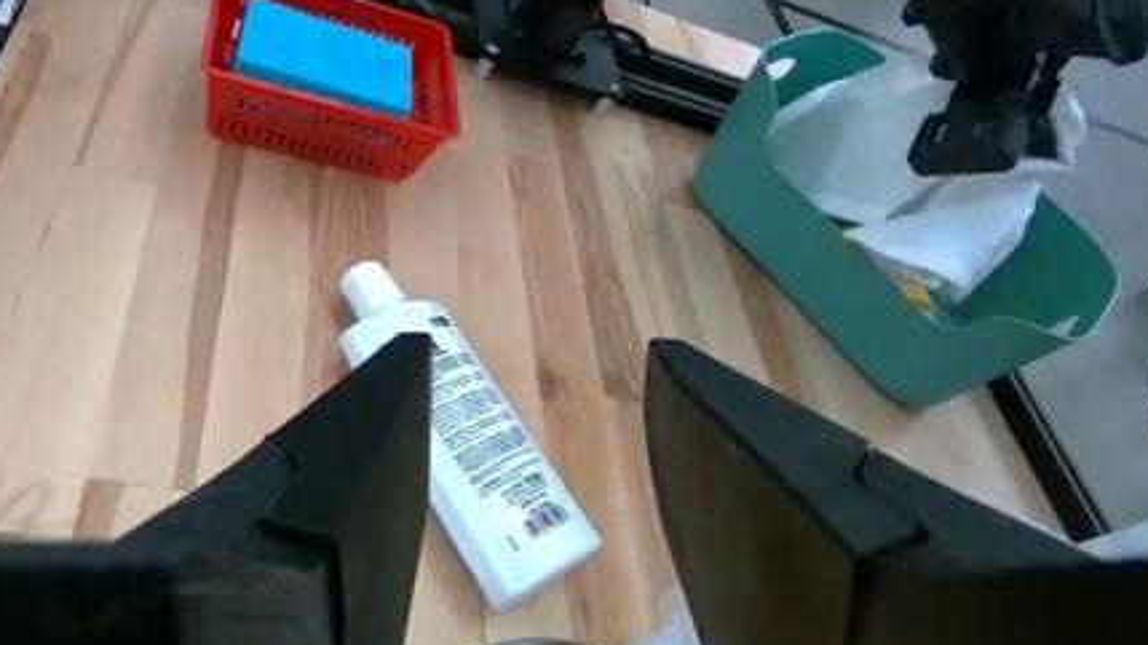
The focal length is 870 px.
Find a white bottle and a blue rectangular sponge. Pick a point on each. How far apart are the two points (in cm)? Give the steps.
White bottle: at (520, 528), depth ≈ 38.4 cm
Blue rectangular sponge: at (306, 54), depth ≈ 50.4 cm
Difference in the image plane ≈ 26.0 cm
Depth difference = 50.4 - 38.4 = 12.0 cm
Total distance = √(difference in the image plane² + depth difference²) = √(26.0² + 12.0²) = 28.6 cm
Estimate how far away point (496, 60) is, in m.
0.66
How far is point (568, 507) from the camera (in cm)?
40.3
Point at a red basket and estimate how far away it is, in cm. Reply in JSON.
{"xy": [263, 113], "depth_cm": 49.6}
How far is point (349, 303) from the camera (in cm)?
45.8
